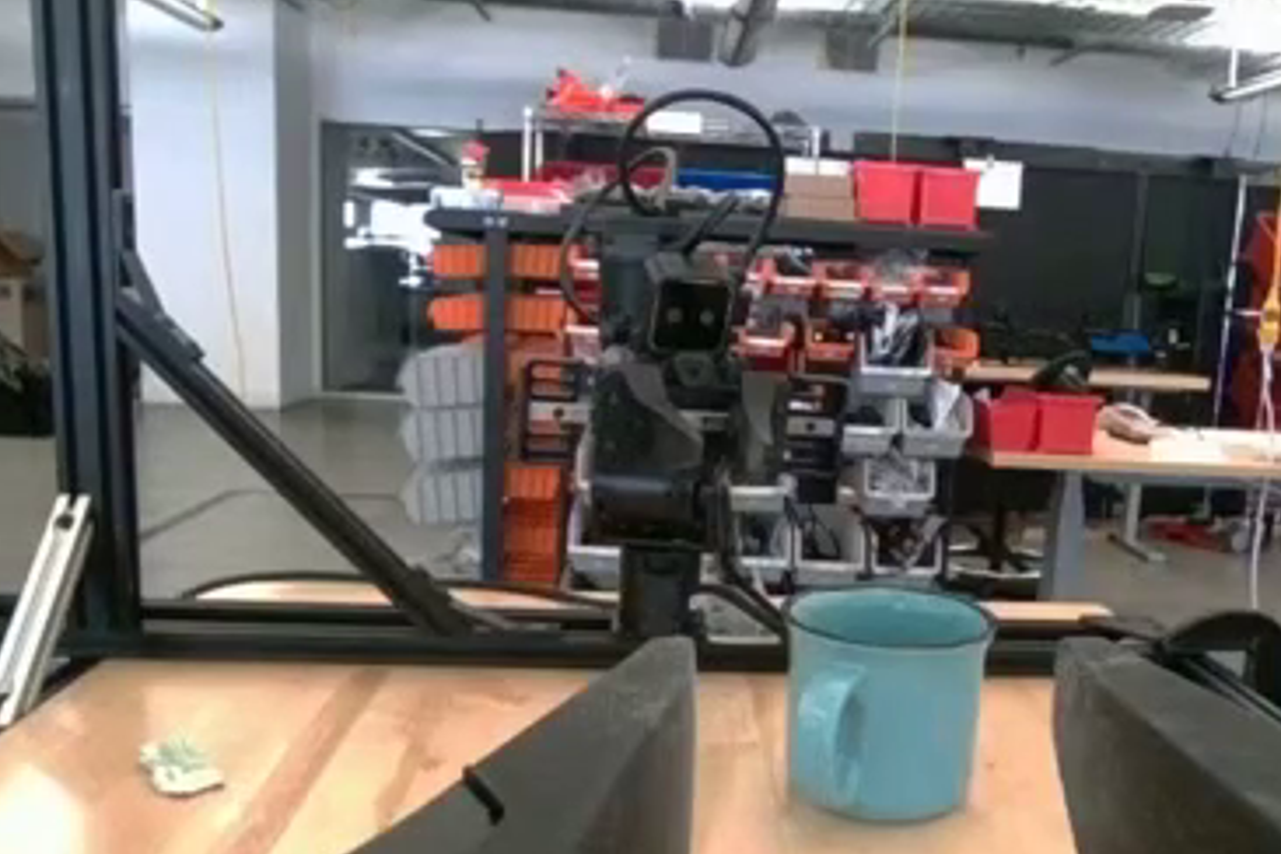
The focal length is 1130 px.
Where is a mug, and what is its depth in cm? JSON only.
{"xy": [876, 740], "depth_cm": 54.7}
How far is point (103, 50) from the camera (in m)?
0.691
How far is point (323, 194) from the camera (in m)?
5.463
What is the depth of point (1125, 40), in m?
5.265
